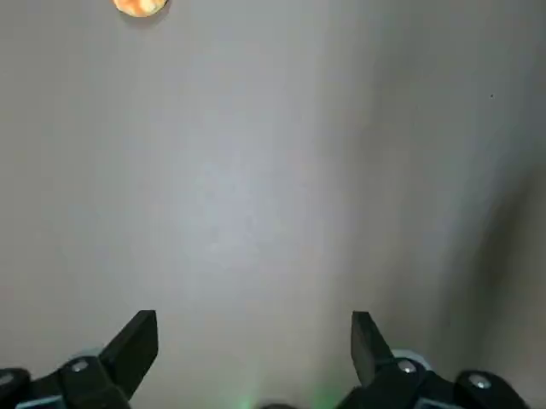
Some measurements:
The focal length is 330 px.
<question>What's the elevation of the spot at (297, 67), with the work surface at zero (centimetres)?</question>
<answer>0.0 centimetres</answer>
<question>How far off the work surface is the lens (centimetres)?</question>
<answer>56.2 centimetres</answer>
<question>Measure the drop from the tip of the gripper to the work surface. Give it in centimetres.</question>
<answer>42.4 centimetres</answer>
